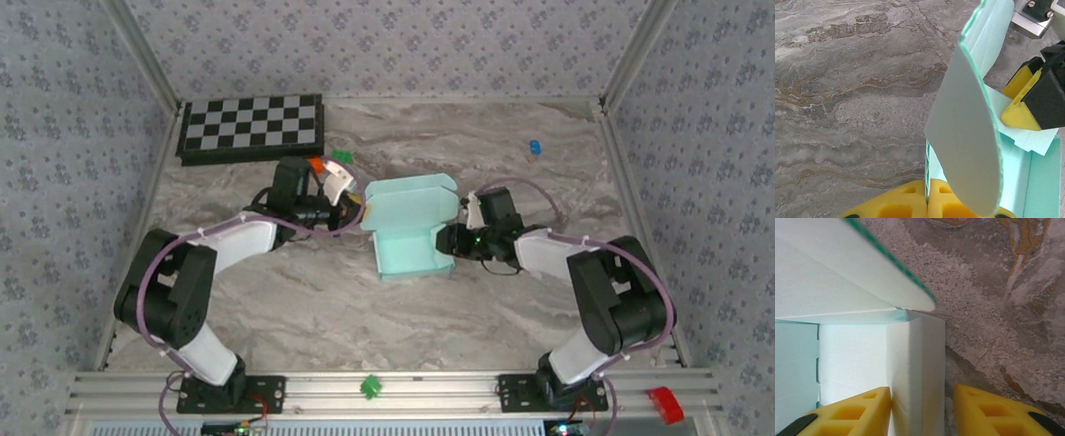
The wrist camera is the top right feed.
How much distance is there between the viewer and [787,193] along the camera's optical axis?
0.172 m

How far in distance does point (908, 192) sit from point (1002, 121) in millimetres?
183

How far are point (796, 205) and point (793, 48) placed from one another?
0.174 metres

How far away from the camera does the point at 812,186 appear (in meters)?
0.180

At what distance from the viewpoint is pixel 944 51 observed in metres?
0.323

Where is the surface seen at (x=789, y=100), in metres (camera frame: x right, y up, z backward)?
(-0.130, 0.009, -0.215)

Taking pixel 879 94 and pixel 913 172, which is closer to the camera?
pixel 913 172

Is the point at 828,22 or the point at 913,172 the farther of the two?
the point at 828,22

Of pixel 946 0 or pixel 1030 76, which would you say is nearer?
pixel 1030 76

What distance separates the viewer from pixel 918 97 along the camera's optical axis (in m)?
0.262

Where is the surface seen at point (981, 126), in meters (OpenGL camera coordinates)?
(0.014, -0.004, -0.051)

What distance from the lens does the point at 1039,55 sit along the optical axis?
39.1 cm

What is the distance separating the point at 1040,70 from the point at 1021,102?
36mm

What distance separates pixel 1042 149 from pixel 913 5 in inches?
11.53

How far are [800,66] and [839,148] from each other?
0.108 meters

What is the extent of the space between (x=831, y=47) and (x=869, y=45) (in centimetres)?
4.6

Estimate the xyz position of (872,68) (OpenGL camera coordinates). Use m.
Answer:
(-0.058, 0.049, -0.267)

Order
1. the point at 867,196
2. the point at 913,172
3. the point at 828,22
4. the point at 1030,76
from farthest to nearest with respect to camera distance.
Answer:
the point at 828,22 → the point at 1030,76 → the point at 913,172 → the point at 867,196

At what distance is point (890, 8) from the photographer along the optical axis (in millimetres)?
343

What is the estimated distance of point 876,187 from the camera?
19.3 centimetres

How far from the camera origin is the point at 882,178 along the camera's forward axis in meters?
0.199

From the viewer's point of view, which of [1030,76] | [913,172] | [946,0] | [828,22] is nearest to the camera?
[913,172]

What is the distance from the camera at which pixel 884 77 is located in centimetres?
26.4
